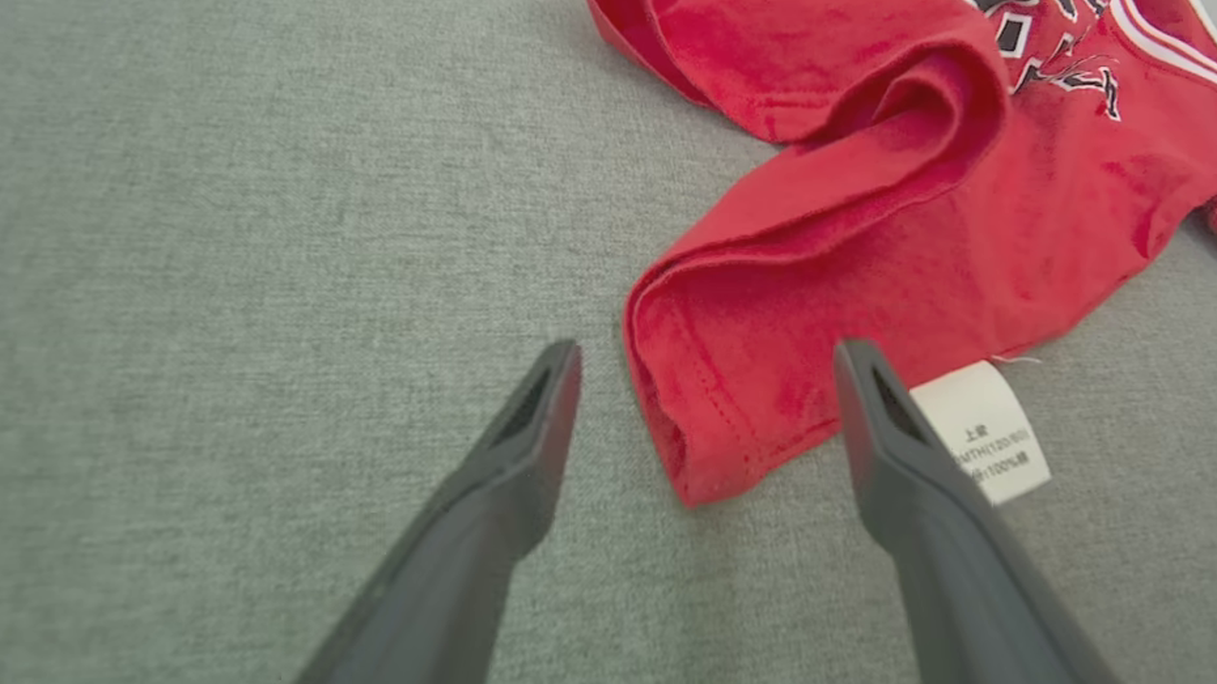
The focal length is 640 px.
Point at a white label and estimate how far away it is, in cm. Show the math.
Position in the image: (982, 433)
Opposite edges: (949, 373), (1028, 492)
Size in pixels = √((1028 - 949)² + (492 - 373)²) = 143 px
True size ≈ 3.3 cm
Depth = focal length × true size / size in pixels = 640 × 3.3 / 143 = 14.8 cm
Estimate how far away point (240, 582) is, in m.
0.097
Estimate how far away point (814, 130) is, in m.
0.188
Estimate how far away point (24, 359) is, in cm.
10.8
